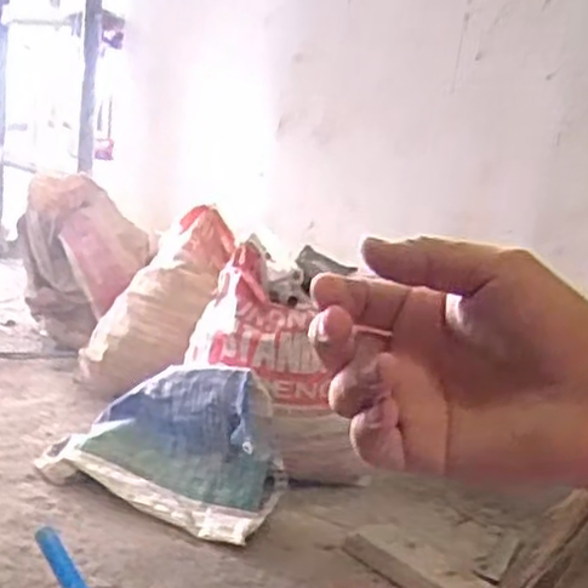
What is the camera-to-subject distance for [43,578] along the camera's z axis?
106.2 centimetres

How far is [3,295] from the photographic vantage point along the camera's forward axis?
2327mm

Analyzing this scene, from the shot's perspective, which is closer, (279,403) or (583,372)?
(583,372)

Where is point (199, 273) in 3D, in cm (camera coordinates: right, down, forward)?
(-18.3, -3.9, 161.7)

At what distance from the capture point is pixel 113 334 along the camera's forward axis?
1.619 meters

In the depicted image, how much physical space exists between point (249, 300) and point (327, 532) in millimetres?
378

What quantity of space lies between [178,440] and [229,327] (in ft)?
0.645

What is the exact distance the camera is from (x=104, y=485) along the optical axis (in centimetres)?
128.5

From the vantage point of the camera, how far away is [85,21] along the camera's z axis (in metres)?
2.270

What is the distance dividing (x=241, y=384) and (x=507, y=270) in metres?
0.947

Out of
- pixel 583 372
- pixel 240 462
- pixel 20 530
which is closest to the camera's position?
pixel 583 372

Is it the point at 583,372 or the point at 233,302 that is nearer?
the point at 583,372

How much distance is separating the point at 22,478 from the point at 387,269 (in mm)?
1122

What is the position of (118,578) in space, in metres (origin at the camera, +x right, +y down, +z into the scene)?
(-0.231, 0.374, 1.094)

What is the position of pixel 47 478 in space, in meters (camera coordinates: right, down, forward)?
(-0.387, 0.290, 1.300)

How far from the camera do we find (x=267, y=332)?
128.1 cm

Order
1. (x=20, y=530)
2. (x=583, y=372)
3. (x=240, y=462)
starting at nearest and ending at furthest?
(x=583, y=372) < (x=20, y=530) < (x=240, y=462)

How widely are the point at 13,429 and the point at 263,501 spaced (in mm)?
502

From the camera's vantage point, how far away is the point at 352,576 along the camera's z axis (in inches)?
47.42

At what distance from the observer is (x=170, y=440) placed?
133.2cm

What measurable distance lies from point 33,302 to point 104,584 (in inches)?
40.46

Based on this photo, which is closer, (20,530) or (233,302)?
(20,530)

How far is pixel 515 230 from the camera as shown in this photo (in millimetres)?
1380
